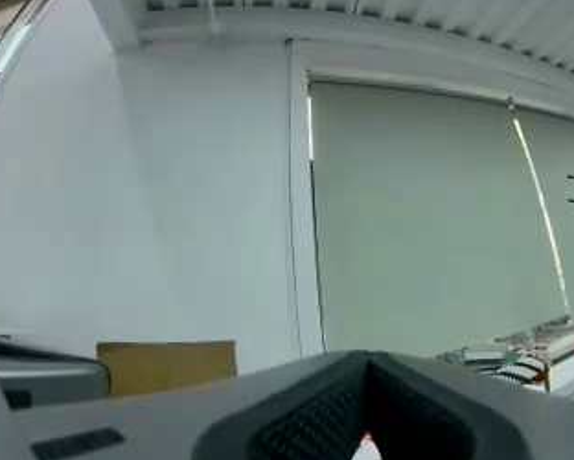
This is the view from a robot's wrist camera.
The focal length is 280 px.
Question: How far apart are point (179, 140) and point (240, 10) in real space, point to point?
Answer: Approx. 3.1 ft.

Question: How far away does point (179, 140) sit from the point where this was shot?
Answer: Approx. 4.6 ft.

Question: Work out how far point (144, 113) is from point (219, 170).
Answer: Approx. 1.9 ft.

Question: What distance separates point (258, 276) from point (488, 113)?
Answer: Approx. 6.7 ft.

